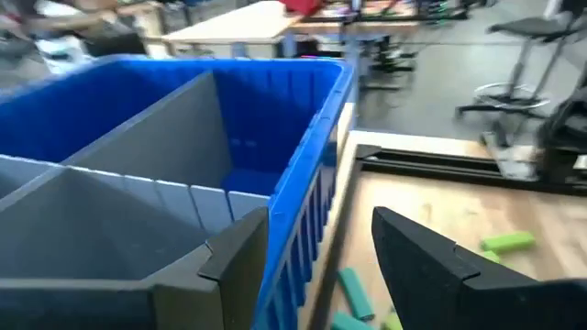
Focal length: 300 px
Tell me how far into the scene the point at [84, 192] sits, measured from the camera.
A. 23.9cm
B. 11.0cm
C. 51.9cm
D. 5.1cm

A

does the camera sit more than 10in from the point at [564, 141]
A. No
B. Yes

B

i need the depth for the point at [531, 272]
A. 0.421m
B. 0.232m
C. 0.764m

A

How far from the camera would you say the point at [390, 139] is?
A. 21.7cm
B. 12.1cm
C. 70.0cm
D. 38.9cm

C

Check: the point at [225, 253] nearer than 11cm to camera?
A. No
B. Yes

B

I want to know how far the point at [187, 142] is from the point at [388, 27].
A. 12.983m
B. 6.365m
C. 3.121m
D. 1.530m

D

